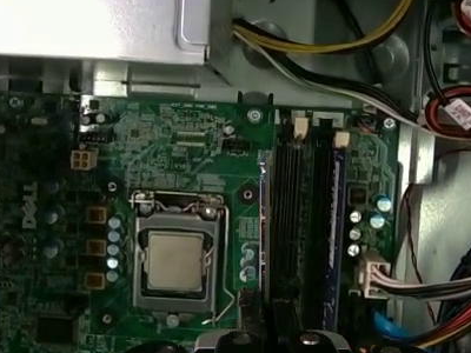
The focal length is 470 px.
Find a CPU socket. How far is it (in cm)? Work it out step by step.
Location: (177, 225)
Edge pixels: (175, 312), (180, 193)
Span in pixels = √((180 − 175)² + (312 − 193)²) = 119 px
Real span ≈ 6.5 cm
Depth = focal length × real span ÷ span in pixels = 470 × 6.5 ÷ 119 = 25.7 cm
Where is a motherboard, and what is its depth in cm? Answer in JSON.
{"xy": [123, 219], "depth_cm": 25.7}
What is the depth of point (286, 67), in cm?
24.3
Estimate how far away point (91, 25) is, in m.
0.11
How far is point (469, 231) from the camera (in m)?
0.27
